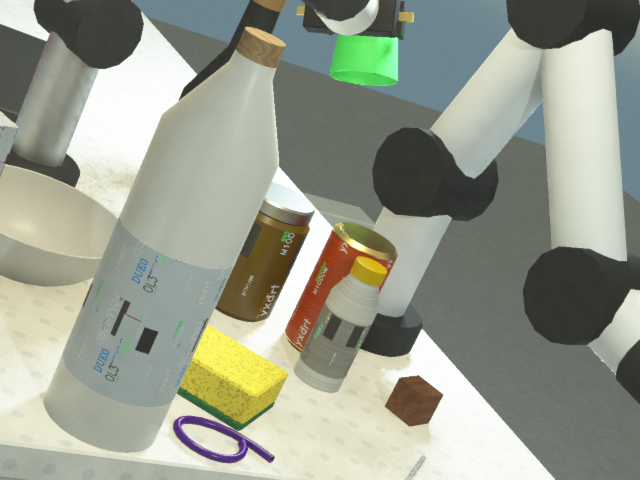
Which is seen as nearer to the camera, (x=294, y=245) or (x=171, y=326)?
(x=171, y=326)

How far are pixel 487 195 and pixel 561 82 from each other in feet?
0.556

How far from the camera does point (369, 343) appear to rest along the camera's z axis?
4.370 feet

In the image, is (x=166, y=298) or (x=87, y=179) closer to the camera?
(x=166, y=298)

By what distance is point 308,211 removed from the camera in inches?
49.36

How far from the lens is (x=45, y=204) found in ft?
4.063

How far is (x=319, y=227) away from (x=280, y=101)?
3.991 meters

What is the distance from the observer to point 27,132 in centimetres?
130.9

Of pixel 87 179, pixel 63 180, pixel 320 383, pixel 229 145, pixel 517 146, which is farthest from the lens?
pixel 517 146

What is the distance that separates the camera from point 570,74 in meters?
1.200

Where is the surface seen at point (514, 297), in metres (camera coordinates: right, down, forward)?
(0.649, 0.192, 4.495)

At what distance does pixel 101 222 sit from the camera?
1.228 meters

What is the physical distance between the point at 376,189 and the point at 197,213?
44.4cm

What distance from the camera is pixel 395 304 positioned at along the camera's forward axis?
1.348m

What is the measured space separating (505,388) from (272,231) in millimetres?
2553

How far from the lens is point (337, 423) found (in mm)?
1162

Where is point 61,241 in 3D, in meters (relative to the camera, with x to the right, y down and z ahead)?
(-0.235, 0.001, 1.227)
